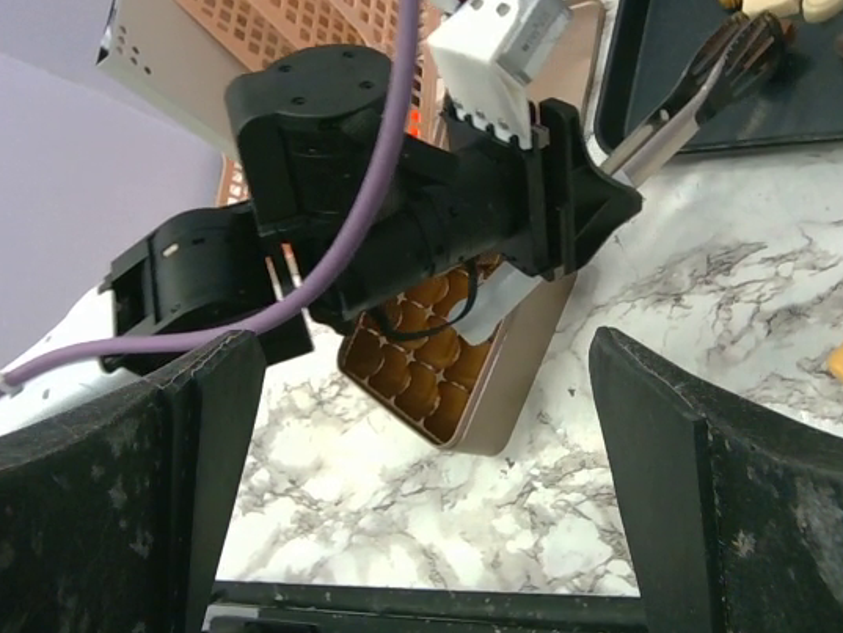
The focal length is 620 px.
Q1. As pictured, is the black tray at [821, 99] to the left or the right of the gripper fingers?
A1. right

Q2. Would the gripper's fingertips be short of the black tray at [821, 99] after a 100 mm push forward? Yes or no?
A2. yes

